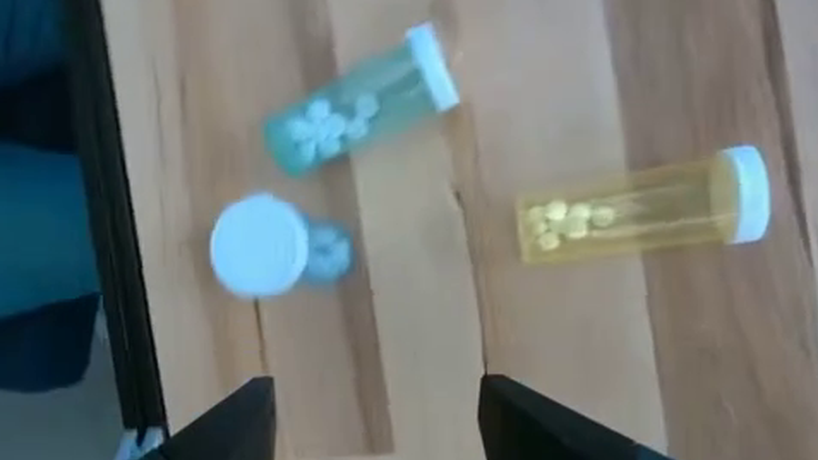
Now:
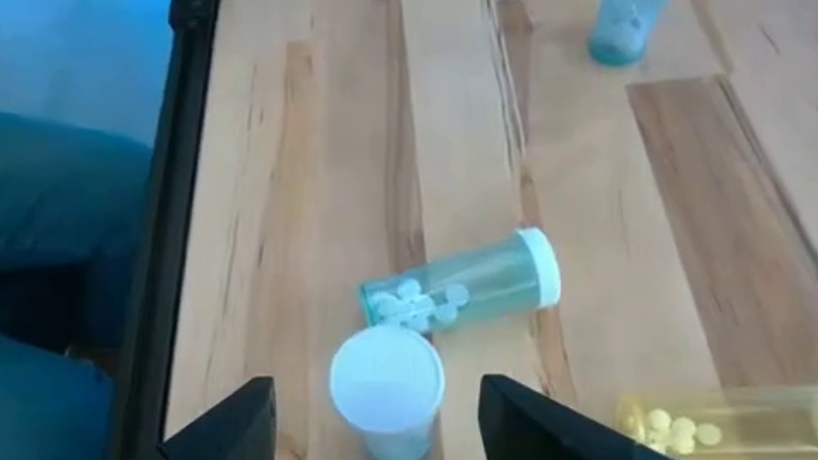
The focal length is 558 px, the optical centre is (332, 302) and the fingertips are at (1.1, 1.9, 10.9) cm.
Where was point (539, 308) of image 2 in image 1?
[442, 110]
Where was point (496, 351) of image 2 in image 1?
[411, 155]
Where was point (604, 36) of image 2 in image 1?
out of view
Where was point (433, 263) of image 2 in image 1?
[342, 75]
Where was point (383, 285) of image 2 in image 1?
[291, 114]
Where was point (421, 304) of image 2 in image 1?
[332, 124]
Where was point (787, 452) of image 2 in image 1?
[679, 225]
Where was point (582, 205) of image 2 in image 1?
out of view
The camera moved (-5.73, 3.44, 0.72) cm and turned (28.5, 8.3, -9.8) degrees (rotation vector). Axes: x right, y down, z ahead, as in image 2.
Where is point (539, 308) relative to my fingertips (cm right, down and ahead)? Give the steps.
Same point in image 1: (442, 110)
Lens distortion: small
With the camera's turn undone = (442, 110) rotated by (-28.5, -8.3, 9.8) degrees = (362, 409)
Disparity in x = 362 - 539 = -177 px
Pixels from centre = 362 - 332 = 30 px
Depth = (focal length × move right - pixels from centre × move ahead) / disparity = (558 × (-5.73) - 30 × 0.72) / (-177) = (-3197.34 - 21.6) / (-177) = -3218.94 / (-177) = 18.2 cm
Right of the camera = (x - centre x) × depth / focal length = (539 - 332) × 18.2 / 558 = 6.8 cm
Down from the camera = (y - centre y) × depth / focal length = (308 - 302) × 18.2 / 558 = 0.2 cm
From the fingertips = (right, down, depth) - fingertips = (6.8, 0.2, 18.2) - (1.1, 1.9, 10.9) = (5.7, -1.7, 7.3) cm
Would the fingertips close on that exact spot? no
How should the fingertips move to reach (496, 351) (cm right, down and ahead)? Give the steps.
Same point in image 1: (411, 155)
Lens distortion: small
With the camera's turn undone = (411, 155) rotated by (-28.5, -8.3, 9.8) degrees = (328, 446)
Disparity in x = 328 - 496 = -168 px
Pixels from centre = 328 - 332 = -4 px
Depth = (focal length × move right - pixels from centre × move ahead) / disparity = (558 × (-5.73) - (-4) × 0.72) / (-168) = (-3197.34 - (-2.88)) / (-168) = -3194.46 / (-168) = 19.0 cm
Right of the camera = (x - centre x) × depth / focal length = (496 - 332) × 19.0 / 558 = 5.6 cm
Down from the camera = (y - centre y) × depth / focal length = (351 - 302) × 19.0 / 558 = 1.7 cm
From the fingertips = (right, down, depth) - fingertips = (5.6, 1.7, 19.0) - (1.1, 1.9, 10.9) = (4.5, -0.2, 8.1) cm
Would the fingertips close on that exact spot? no
